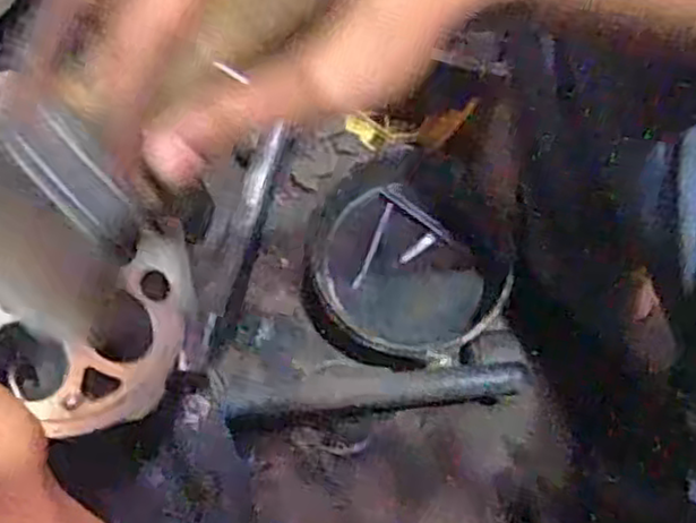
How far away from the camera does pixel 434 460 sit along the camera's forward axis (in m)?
0.779

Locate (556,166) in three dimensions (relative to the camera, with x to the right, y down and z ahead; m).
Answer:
(0.203, -0.092, 0.771)

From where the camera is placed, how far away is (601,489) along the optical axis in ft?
2.474

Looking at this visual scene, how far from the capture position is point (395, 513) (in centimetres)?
75.1

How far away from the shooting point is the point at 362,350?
2.586 ft

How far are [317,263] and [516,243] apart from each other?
203 millimetres

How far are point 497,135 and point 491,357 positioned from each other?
0.714 ft

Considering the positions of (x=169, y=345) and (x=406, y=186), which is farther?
(x=406, y=186)

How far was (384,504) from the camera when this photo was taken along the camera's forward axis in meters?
0.754

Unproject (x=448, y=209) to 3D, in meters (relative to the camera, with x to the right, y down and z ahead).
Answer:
(0.102, -0.052, 0.801)

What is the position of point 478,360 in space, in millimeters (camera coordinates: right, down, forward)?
(121, 92, 731)

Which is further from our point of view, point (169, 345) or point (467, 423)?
point (467, 423)

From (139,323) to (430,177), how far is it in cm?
52.5

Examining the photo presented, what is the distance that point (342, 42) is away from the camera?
0.807ft

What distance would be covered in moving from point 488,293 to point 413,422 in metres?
0.150

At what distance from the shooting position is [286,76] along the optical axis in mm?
242

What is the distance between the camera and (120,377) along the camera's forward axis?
0.299 metres

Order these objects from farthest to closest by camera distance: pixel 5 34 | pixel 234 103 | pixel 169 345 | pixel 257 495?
pixel 5 34 > pixel 257 495 > pixel 169 345 > pixel 234 103

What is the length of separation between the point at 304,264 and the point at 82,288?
51.9 centimetres

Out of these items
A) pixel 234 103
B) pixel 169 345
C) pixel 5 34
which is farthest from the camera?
pixel 5 34

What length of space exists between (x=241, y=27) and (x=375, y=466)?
0.607m

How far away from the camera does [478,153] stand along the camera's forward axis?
786 millimetres

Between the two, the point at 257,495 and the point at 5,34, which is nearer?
the point at 257,495
